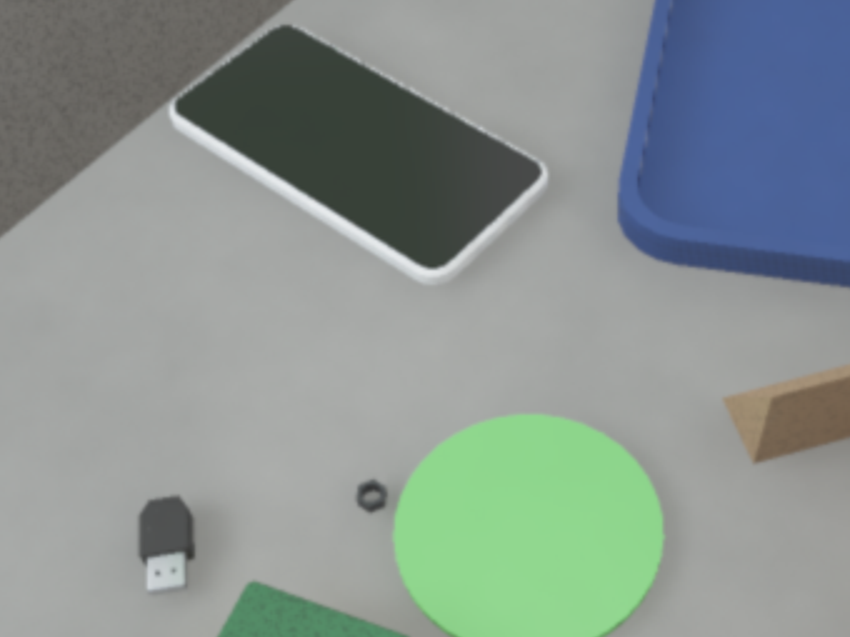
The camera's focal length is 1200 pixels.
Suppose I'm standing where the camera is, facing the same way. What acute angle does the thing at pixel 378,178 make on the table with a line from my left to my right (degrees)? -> 41 degrees
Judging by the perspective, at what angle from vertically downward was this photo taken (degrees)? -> 38 degrees
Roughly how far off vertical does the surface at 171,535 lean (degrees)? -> 88 degrees
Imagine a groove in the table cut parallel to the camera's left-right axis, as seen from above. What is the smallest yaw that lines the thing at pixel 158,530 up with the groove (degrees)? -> 82 degrees
